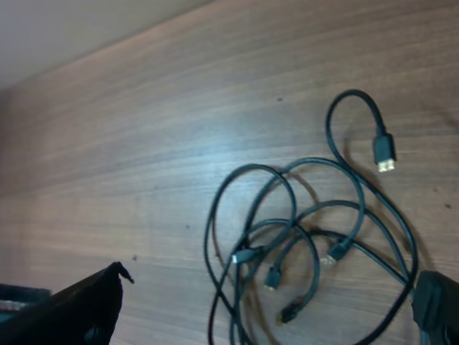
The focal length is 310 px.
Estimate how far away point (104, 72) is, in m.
0.577
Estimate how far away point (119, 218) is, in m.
0.503
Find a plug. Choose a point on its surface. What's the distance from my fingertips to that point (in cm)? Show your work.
Where the fingertips would meet: at (271, 286), depth ≈ 9.5 cm
Plug: at (384, 153), depth ≈ 30.2 cm
Ahead = object depth − fingertip depth = 30.2 − 9.5 = 20.7 cm
Right of the fingertips ≈ 11.0 cm
Down from the fingertips ≈ -5.2 cm
Total distance = √(ahead² + right² + down²) = √(20.7² + 11.0² + (-5.2)²) = 24.0 cm
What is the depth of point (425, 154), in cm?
29.7
